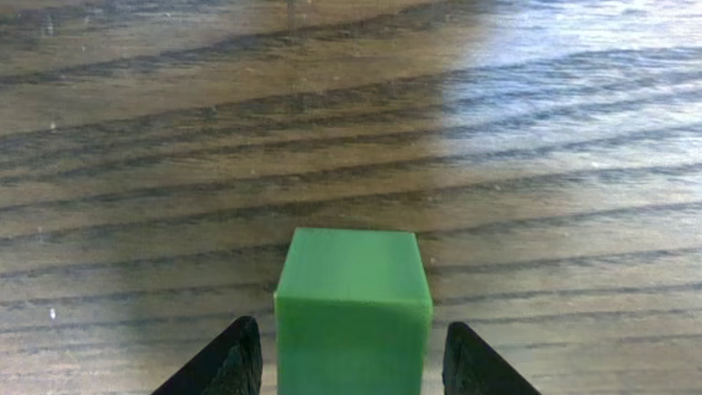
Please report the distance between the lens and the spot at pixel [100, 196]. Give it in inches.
3.8
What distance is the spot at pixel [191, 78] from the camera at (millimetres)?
88
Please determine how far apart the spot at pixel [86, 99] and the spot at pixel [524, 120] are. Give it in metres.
0.086
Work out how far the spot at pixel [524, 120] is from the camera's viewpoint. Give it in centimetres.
9.1
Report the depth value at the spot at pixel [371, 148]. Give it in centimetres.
9.3
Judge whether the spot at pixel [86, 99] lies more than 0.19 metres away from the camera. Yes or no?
no
